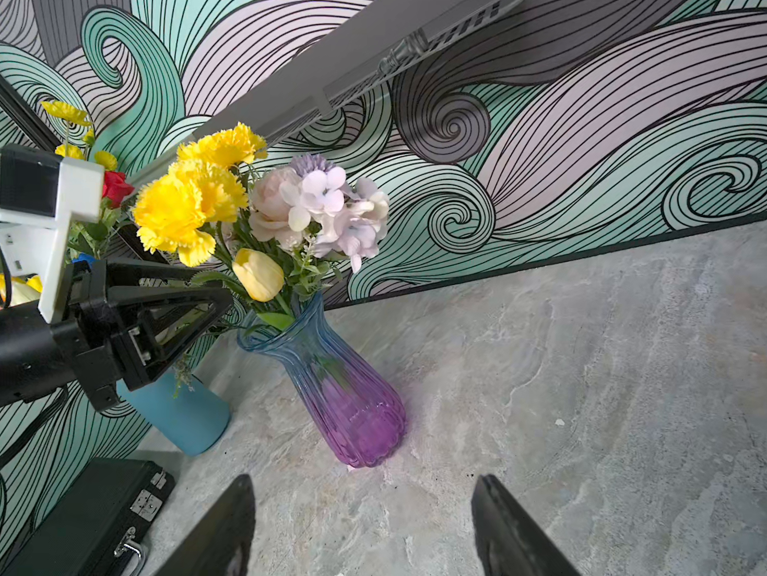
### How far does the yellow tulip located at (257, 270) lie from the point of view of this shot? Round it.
about 11 inches

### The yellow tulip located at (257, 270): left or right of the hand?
left

